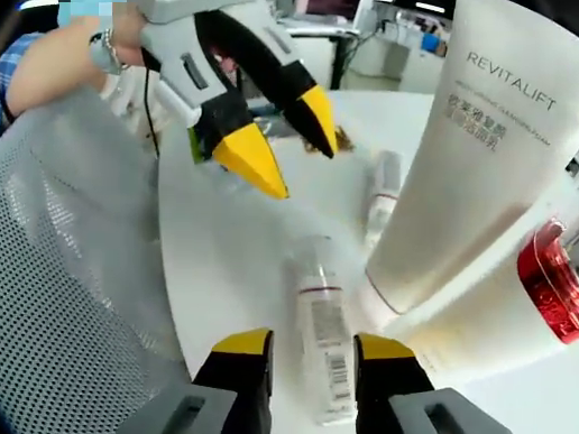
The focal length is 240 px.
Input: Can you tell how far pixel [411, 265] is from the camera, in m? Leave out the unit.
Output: 0.100
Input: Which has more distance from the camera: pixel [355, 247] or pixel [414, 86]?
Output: pixel [414, 86]
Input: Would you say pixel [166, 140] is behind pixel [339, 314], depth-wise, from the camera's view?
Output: Yes
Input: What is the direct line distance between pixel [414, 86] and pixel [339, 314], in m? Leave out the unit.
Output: 3.036
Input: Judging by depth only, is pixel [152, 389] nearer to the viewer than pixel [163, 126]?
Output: Yes
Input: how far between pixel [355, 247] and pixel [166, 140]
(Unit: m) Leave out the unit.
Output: 0.294
